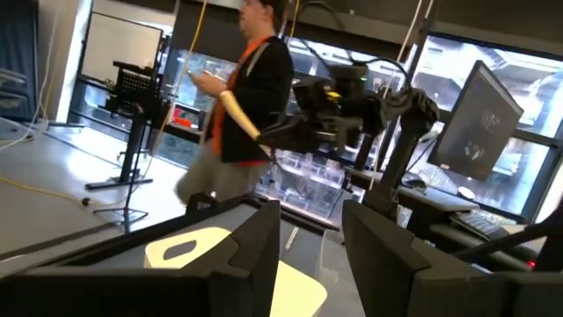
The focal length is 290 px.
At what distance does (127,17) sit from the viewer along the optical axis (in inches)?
152.04

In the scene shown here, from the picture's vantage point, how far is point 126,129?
157.45 inches

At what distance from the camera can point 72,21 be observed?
3.844 metres

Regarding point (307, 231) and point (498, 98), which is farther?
point (498, 98)

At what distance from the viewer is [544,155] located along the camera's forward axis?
301.3 cm

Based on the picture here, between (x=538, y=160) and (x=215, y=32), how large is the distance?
4.058 meters

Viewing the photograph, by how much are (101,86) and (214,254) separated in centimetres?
485.9

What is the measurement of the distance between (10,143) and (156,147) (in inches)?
61.27

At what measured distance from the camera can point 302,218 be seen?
82.1 centimetres

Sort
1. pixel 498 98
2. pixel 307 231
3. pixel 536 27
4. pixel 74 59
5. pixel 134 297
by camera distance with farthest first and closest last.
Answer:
1. pixel 74 59
2. pixel 536 27
3. pixel 498 98
4. pixel 307 231
5. pixel 134 297

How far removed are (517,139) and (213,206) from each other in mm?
3638

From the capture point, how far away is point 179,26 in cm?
374.3

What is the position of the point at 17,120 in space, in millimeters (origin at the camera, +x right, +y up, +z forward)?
(-3403, 526, 3592)

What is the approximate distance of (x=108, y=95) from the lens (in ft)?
7.783

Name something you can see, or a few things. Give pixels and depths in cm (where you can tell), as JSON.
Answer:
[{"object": "white tray", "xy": [295, 292], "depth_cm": 37.0}, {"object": "person", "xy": [251, 97]}, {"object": "pale yellow utensil", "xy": [239, 114], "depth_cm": 38.7}]

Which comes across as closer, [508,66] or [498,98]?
[498,98]

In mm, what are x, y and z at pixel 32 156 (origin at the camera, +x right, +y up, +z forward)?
(-2567, 53, 2868)

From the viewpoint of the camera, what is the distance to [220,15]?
11.982 ft
